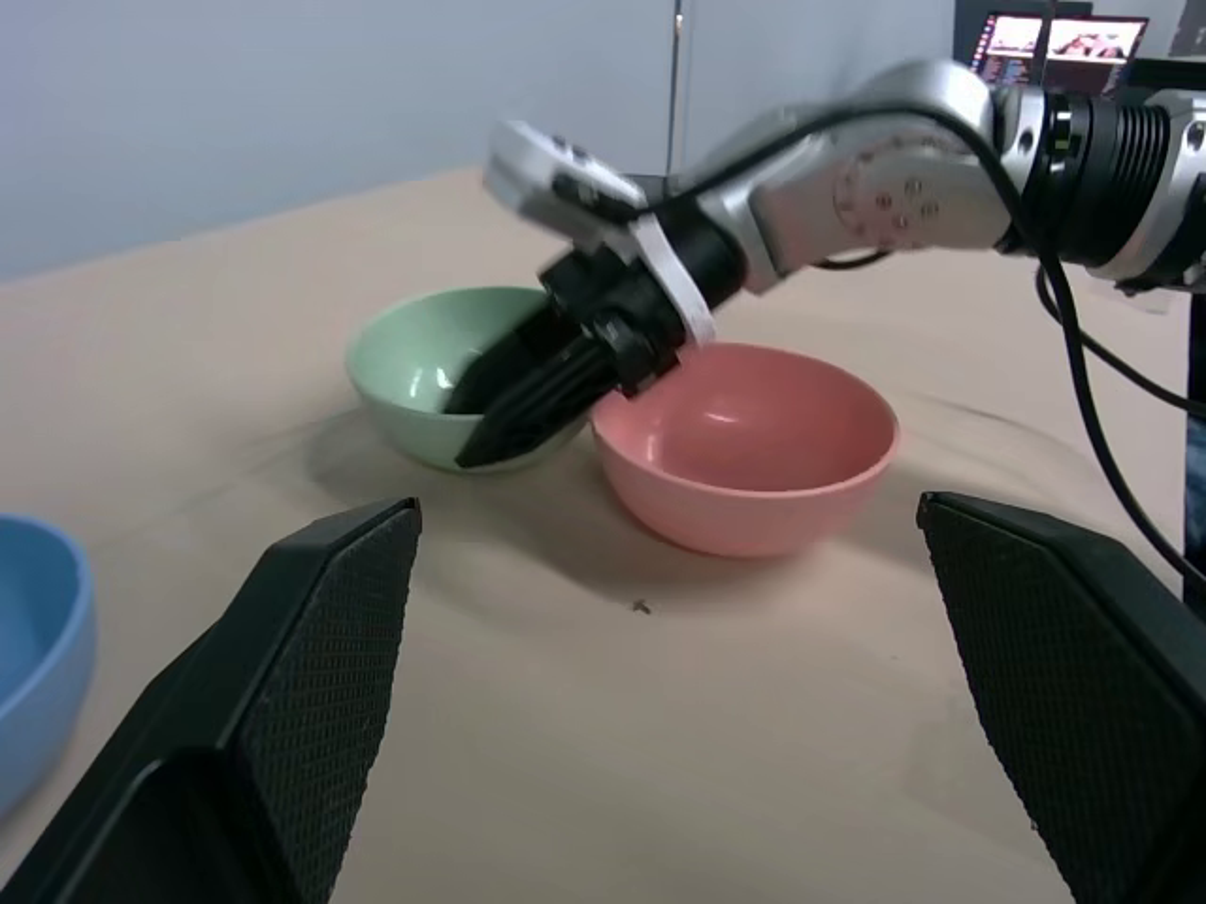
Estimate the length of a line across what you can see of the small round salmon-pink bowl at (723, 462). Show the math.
Physical span ≈ 12.1 cm
Edge pixels: (632, 513), (867, 384)
Span in the image = √((867 − 632)² + (513 − 384)²) = 268 px
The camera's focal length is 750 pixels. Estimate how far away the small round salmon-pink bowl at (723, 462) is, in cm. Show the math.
Depth = focal length × physical span ÷ span in the image = 750 × 12.1 ÷ 268 = 33.9 cm
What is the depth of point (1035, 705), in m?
0.076
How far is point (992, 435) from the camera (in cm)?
39.5
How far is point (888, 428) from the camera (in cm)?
30.4
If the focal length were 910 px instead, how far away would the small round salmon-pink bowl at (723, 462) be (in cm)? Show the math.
Depth = focal length × physical span ÷ span in the image = 910 × 12.1 ÷ 268 = 41.1 cm
